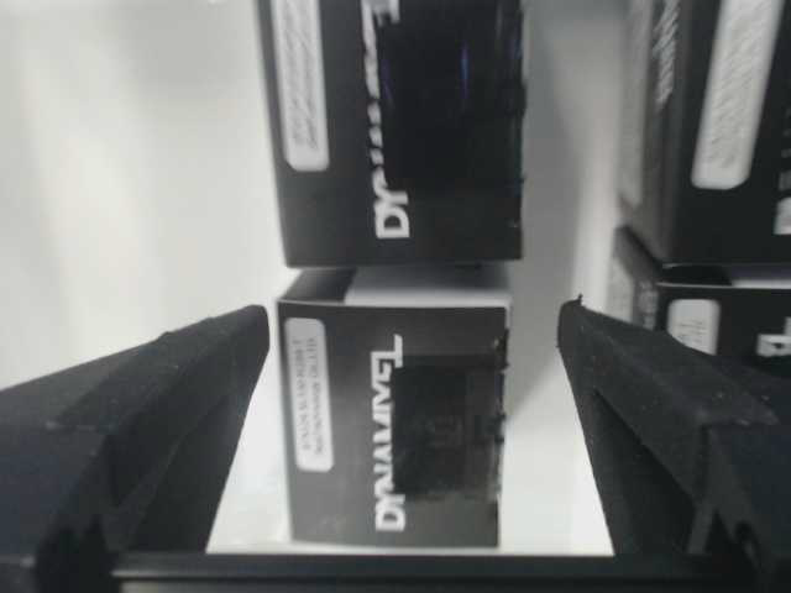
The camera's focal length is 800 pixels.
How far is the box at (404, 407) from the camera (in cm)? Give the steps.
Real size ≈ 4.5 cm
Edges: (283, 407), (502, 407)
Size in pixels = 502 - 283 = 219 px
Distance = focal length * real size / size in pixels = 800 * 4.5 / 219 = 16.4 cm
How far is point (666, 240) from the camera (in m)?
0.147
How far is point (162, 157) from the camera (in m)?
0.206
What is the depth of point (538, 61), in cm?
18.5
